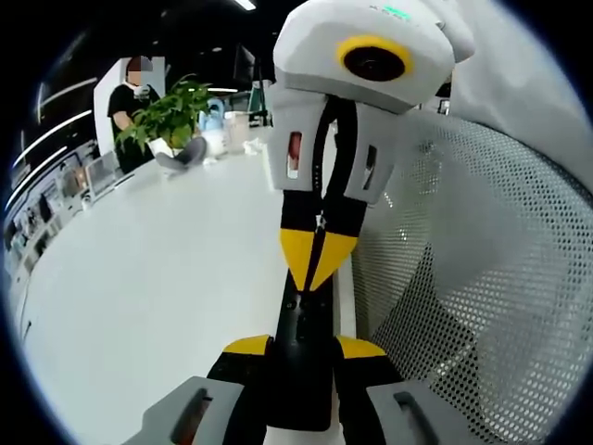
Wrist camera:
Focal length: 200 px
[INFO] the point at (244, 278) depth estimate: 0.175 m
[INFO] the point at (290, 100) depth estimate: 0.084 m
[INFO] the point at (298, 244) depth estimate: 0.117 m
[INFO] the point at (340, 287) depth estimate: 0.167 m
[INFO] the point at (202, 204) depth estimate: 0.297 m
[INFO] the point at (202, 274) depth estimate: 0.177 m
